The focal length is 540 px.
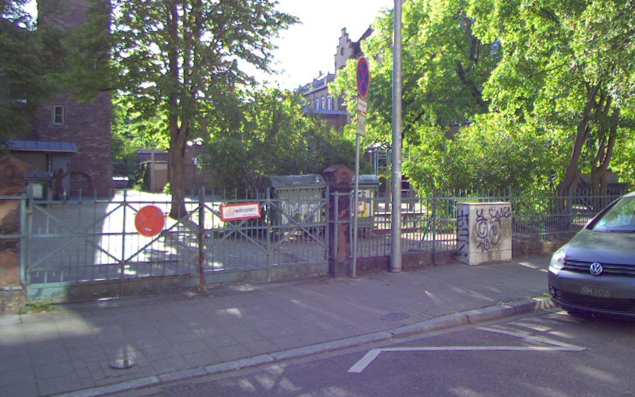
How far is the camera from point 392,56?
343 inches

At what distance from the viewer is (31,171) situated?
23091mm

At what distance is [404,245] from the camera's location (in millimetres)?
10243

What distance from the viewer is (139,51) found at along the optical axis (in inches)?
687

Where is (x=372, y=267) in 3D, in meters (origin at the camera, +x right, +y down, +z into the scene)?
(0.89, 1.07, 8.80)

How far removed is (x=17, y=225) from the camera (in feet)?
20.0

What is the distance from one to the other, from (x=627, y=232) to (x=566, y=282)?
2.96 ft

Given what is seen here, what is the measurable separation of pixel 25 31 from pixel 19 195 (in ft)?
57.9

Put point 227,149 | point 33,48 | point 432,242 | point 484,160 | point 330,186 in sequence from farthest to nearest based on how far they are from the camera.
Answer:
point 33,48, point 484,160, point 227,149, point 432,242, point 330,186

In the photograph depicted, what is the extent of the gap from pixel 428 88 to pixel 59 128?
24.2m

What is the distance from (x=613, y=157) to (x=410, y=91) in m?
24.7

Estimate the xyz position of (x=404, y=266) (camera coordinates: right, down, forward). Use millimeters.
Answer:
(1429, 1068, 8943)

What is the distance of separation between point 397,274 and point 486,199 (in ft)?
14.0

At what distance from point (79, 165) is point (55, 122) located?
282cm

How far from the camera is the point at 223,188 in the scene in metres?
14.0

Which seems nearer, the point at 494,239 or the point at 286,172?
the point at 494,239

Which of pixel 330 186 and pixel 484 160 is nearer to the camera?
pixel 330 186

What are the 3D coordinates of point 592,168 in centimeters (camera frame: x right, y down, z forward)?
(708, -75, 1380)

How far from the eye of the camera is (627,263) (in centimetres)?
575

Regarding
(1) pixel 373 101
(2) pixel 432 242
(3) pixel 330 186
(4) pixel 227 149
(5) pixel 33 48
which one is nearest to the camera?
(3) pixel 330 186

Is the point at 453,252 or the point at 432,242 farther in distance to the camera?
the point at 432,242

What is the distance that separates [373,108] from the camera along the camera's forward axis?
41624 mm

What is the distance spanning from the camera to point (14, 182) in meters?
6.01
